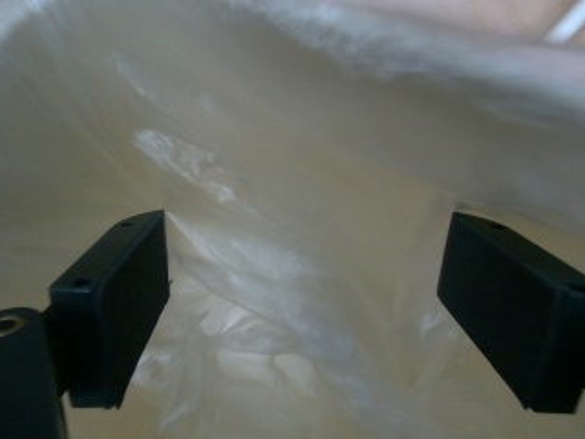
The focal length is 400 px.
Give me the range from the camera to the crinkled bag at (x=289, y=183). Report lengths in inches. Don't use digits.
Eight inches.
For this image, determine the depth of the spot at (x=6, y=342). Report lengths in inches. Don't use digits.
Two inches.
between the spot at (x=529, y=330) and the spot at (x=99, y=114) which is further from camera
The spot at (x=99, y=114).
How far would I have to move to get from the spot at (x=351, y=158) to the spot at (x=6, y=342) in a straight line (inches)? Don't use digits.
Seven inches.
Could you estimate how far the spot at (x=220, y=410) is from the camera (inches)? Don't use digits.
Eight inches.
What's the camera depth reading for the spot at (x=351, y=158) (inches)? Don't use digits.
Eight inches.
